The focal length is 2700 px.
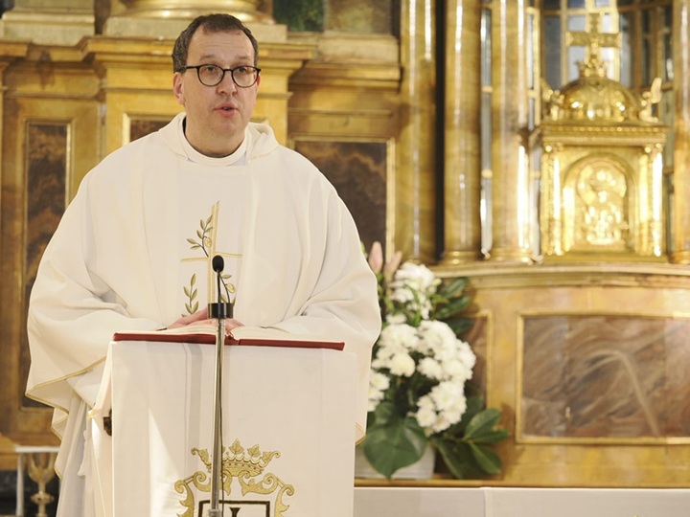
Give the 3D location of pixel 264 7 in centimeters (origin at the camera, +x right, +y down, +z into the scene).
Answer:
(-51, -157, 1684)

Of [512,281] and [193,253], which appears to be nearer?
[193,253]

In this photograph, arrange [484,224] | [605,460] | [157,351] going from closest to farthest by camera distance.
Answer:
[157,351] → [605,460] → [484,224]

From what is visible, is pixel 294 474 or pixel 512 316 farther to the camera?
pixel 512 316

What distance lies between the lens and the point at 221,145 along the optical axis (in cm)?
817

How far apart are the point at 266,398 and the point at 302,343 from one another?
19 centimetres

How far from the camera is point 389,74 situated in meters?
16.9

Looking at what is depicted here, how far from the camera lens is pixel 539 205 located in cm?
1695

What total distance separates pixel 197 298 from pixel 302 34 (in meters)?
9.10

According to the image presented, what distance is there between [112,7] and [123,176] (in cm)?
828

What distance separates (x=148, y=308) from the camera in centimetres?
790

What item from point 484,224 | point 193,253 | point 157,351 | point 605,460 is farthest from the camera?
point 484,224

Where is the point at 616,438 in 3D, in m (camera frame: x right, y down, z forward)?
(1.44, 0.96, 14.34)

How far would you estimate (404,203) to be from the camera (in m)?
16.7

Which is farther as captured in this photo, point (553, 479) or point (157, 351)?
point (553, 479)

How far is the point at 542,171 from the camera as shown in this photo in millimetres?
16000

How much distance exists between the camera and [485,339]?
15.0 meters

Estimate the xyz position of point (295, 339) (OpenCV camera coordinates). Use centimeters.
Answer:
(-13, 21, 708)

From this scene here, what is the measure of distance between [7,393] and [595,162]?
3.72 m

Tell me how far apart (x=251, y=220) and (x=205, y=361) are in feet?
4.35

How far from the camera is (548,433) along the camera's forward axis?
1441cm

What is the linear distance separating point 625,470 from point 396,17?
4.07 m

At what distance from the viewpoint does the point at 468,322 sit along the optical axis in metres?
15.0
